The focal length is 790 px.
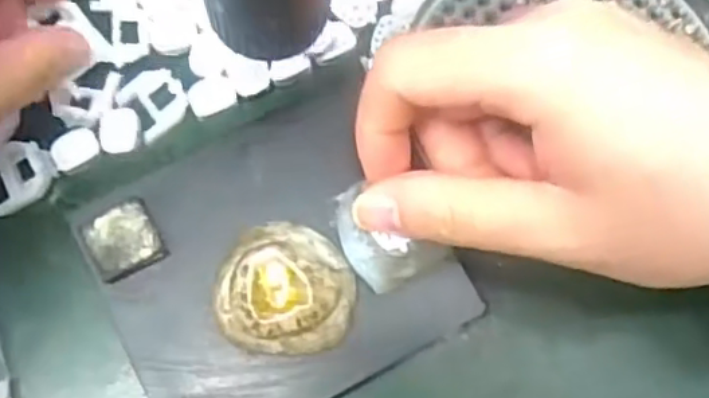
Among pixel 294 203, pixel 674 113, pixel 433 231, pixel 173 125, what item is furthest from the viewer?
pixel 173 125

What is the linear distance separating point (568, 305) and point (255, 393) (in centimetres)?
10.8

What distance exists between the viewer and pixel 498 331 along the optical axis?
0.267 m

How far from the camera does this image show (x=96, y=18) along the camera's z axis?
0.284 meters

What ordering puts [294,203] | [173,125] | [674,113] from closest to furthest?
[674,113], [294,203], [173,125]

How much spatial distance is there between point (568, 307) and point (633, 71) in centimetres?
10.3

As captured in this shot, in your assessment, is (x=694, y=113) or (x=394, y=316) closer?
(x=694, y=113)

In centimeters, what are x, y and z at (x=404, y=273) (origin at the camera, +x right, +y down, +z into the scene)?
(1.6, 2.3, 24.5)

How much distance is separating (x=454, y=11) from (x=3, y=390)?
0.199 meters

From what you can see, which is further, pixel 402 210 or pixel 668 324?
pixel 668 324

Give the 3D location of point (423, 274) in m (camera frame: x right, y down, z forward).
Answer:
(0.022, 0.024, 0.247)

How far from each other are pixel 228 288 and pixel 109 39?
0.106 m

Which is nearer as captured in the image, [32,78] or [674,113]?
[674,113]

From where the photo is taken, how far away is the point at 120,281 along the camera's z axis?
24.4 centimetres

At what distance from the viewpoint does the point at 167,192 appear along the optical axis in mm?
254

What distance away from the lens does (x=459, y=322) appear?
0.248 metres

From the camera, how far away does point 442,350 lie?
0.266 metres

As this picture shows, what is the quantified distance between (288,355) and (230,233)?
4.2cm

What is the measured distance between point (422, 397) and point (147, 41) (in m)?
0.157

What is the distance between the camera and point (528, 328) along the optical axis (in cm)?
26.8

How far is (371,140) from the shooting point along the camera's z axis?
23.1cm

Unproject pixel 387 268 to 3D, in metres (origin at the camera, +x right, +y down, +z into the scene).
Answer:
(0.010, 0.021, 0.245)

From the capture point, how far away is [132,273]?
0.242 m
